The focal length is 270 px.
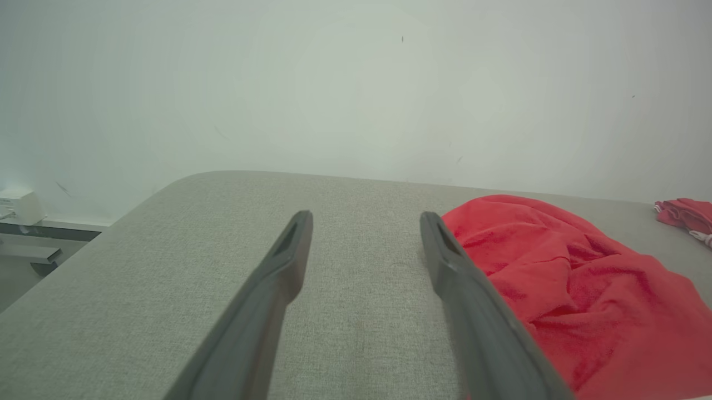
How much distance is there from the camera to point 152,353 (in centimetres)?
19.5

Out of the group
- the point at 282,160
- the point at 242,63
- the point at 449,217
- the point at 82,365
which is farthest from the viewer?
the point at 282,160

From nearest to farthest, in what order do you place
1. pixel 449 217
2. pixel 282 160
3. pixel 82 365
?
1. pixel 82 365
2. pixel 449 217
3. pixel 282 160

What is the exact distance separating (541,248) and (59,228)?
3.700 feet

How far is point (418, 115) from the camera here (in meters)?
0.617

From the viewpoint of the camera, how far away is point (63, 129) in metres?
0.608

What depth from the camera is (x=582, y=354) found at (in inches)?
8.17

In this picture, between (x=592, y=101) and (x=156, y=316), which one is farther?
(x=592, y=101)

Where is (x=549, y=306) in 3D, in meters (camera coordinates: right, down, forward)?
(0.155, 0.077, 0.211)

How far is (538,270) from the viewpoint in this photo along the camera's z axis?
233 mm

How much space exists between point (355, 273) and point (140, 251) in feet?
0.777

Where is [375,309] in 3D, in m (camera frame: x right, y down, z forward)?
(0.017, 0.088, 0.242)

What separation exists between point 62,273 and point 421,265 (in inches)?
14.73

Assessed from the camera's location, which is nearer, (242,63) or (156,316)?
(156,316)

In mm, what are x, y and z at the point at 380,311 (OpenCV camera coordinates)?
(21, 90, 240)

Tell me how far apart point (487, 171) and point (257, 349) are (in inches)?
28.73

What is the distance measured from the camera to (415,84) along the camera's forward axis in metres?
0.588

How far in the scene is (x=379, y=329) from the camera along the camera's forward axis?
226 mm

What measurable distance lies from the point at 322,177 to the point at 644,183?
88.7 centimetres

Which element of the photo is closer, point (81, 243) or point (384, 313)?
point (384, 313)

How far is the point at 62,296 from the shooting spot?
23.3 cm

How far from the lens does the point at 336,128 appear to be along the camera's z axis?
24.64 inches

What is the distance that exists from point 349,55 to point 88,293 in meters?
0.568
